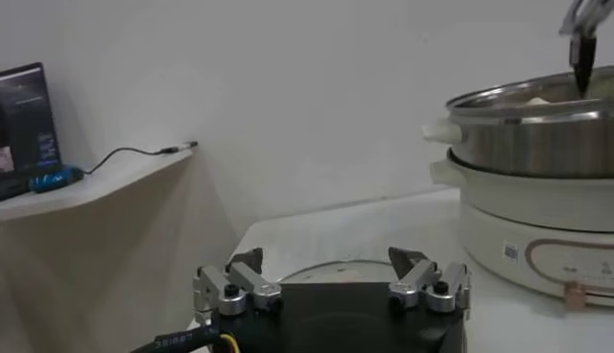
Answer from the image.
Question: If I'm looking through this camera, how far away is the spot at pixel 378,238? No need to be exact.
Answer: 57 centimeters or so.

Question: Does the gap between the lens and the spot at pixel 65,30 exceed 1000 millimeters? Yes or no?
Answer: no

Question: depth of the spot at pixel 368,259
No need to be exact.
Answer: Maybe 51 centimeters.

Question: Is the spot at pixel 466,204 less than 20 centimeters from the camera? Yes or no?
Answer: no

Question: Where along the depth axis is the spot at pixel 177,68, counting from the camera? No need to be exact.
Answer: About 70 centimeters from the camera.

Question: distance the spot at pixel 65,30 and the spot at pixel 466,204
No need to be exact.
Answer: I get 89 centimeters.

